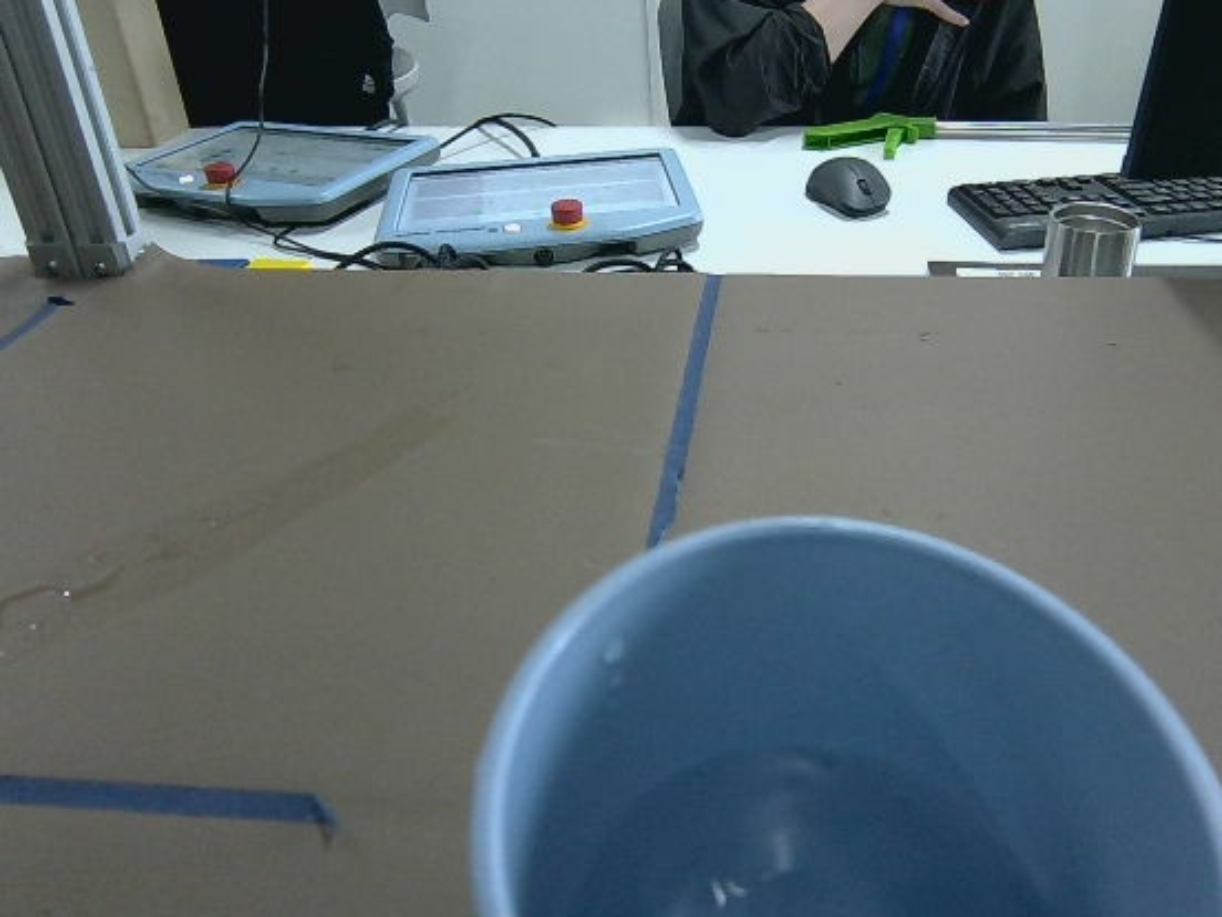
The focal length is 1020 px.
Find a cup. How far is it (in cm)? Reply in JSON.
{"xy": [1094, 235], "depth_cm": 65.1}
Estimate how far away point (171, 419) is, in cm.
50.6
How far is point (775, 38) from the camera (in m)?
1.194
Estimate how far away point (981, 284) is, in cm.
62.5
